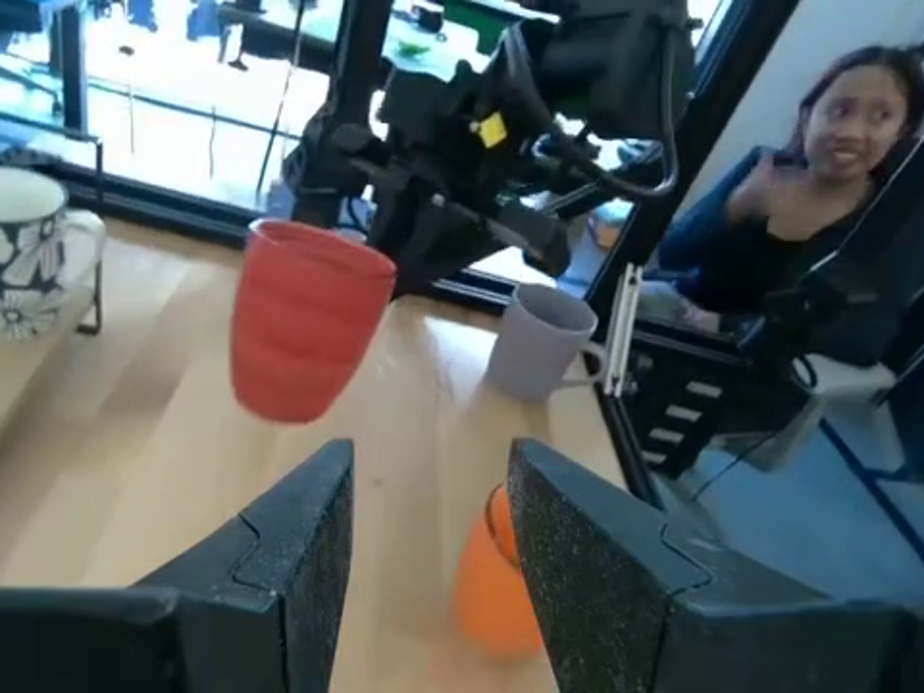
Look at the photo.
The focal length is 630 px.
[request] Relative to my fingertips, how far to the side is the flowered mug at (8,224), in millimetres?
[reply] Something like 248 millimetres to the left.
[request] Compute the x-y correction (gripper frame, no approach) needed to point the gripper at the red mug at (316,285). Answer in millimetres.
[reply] It's 39 millimetres to the left and 22 millimetres down in the gripper's frame.
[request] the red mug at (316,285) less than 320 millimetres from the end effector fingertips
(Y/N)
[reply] Y
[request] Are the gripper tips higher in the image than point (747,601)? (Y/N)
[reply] Y.
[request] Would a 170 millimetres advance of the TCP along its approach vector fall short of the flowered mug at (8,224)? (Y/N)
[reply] Y
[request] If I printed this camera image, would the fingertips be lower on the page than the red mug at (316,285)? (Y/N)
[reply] Y.
